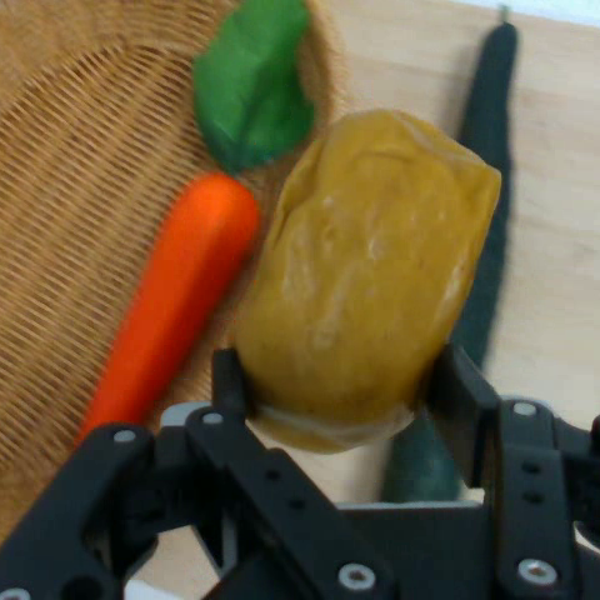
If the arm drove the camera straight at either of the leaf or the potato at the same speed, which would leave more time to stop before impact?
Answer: the leaf
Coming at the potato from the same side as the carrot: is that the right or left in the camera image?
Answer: left
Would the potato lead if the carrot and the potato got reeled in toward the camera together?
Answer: yes
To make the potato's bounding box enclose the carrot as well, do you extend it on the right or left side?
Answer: left
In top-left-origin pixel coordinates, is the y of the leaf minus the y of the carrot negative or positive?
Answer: negative
